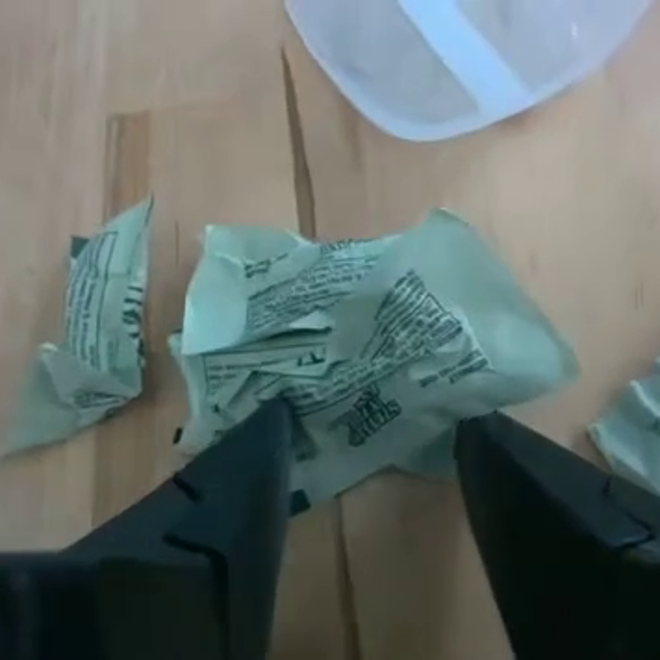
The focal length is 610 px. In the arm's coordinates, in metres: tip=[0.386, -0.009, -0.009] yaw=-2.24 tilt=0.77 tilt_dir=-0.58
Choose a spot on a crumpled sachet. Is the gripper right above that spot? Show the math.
Crumpled sachet: at (379, 343)
Where the gripper would land: (386, 434)
Gap right in the image: about -0.001 m
Gap up in the image: about 0.014 m
Image right, in the arm's axes = (cos(yaw), sin(yaw)) = (cos(-2.24), sin(-2.24)) = (-0.620, -0.784)
Image up, in the arm's axes = (-sin(yaw), cos(yaw)) = (0.784, -0.620)
Move = gap right * image right + gap up * image up = -0.001 * (-0.620, -0.784) + 0.014 * (0.784, -0.620) = (0.012, -0.008) m
New position = tip + move = (0.386, -0.009) + (0.012, -0.008) = (0.398, -0.017) m
Distance to move = sqrt(0.012^2 + (-0.008)^2) = 0.014 m
Lined up (within 0.02 m)? 0.014 < 0.02, so yes
